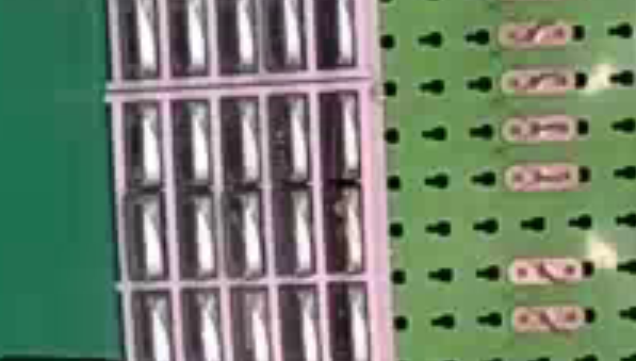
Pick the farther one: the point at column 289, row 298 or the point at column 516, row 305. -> The point at column 516, row 305.
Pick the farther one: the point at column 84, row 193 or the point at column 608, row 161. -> The point at column 608, row 161.
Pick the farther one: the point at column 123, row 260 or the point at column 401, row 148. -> The point at column 401, row 148.
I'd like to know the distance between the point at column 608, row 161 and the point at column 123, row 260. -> 18.8 in.
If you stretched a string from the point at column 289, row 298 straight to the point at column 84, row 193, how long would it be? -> 7.3 in.
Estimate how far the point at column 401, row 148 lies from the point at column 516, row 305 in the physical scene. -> 8.1 in.
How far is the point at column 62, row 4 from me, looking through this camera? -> 22.1 in.
